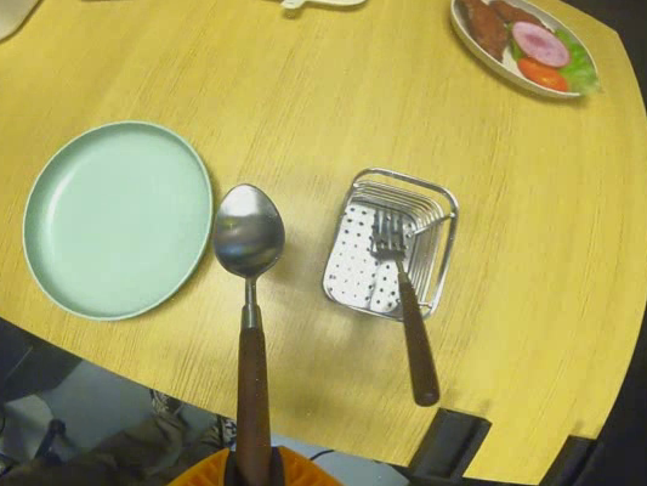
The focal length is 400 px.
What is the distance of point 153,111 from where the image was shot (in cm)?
37.9

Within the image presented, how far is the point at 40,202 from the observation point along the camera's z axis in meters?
0.334

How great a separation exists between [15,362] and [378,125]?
3.157 feet

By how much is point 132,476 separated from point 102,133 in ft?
2.477

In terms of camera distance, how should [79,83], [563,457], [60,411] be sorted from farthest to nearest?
[60,411]
[79,83]
[563,457]

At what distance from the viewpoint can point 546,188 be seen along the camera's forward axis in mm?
366

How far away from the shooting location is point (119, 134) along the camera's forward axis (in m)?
0.351

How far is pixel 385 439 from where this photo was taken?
31.5 cm

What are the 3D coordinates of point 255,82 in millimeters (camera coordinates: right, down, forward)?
(-63, -198, 387)

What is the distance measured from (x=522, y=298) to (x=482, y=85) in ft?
0.864

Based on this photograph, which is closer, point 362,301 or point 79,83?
point 362,301

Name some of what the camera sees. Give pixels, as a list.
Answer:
- spoon (249, 306)

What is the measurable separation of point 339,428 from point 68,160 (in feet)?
1.320

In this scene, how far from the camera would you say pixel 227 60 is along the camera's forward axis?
0.395 meters

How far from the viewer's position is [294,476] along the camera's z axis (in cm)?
10.5

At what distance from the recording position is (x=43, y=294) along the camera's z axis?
1.108 feet

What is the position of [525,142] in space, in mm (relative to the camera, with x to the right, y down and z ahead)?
(219, -128, 378)

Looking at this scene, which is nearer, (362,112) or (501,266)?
(501,266)
